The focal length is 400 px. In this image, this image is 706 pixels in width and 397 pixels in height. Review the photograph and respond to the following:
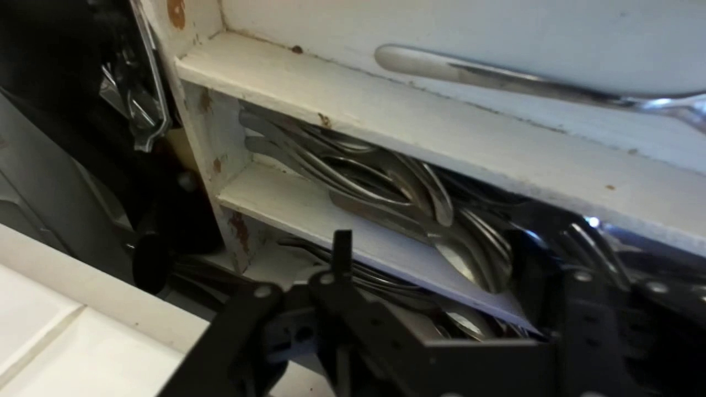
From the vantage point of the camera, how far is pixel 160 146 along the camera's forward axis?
0.803 feet

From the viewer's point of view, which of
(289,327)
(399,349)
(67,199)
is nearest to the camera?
(399,349)

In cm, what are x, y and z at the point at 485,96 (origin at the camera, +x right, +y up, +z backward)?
(5.3, 4.3, -16.5)

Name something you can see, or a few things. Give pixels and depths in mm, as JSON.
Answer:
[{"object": "loose metal utensil", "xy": [496, 78], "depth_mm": 156}]

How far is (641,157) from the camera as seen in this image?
0.15 metres

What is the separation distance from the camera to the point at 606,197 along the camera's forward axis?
0.468ft

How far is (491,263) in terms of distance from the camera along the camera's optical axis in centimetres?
18.7

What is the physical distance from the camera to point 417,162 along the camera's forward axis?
6.94 inches

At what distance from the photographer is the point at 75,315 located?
0.456 ft

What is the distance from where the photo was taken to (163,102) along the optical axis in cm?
17.1

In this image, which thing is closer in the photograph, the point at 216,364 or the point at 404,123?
the point at 216,364

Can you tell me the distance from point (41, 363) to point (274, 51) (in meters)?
0.14

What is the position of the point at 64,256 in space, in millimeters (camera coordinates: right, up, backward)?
(-132, -25, -183)

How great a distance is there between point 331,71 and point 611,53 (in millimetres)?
105

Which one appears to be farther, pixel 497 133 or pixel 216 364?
pixel 497 133

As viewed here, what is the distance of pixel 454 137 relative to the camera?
0.16 metres

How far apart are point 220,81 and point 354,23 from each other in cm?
6.0

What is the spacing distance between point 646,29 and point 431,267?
133 mm
